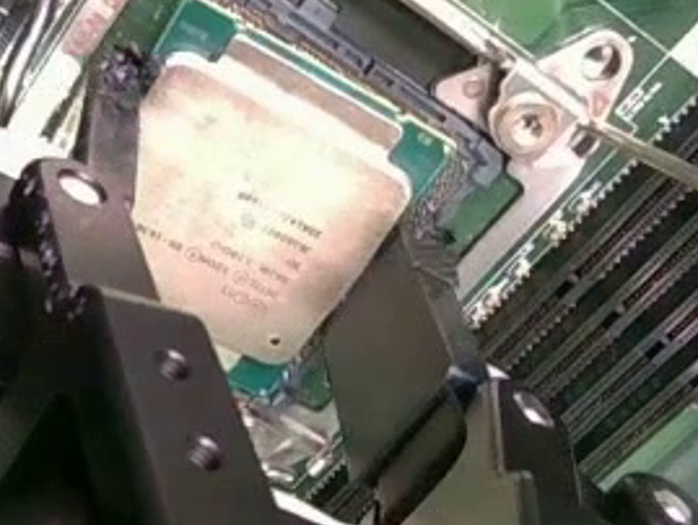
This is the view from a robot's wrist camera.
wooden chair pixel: not in frame
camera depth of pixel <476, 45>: 0.141 m
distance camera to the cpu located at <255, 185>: 0.145 m
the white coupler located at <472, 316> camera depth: not in the image
